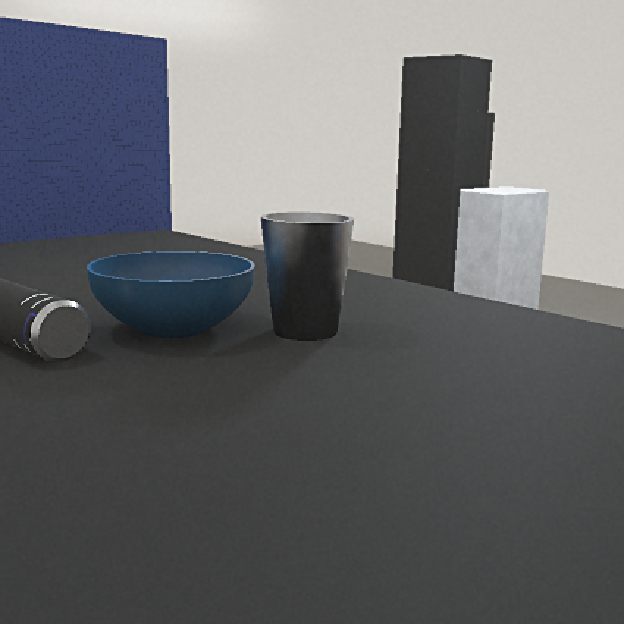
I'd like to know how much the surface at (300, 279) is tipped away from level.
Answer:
83°
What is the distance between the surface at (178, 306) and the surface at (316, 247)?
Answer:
13 centimetres
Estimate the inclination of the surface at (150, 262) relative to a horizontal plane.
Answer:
82°
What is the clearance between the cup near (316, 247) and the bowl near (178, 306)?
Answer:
1 centimetre
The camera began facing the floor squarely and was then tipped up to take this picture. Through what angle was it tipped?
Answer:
76°
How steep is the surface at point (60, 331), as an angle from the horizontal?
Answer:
90°
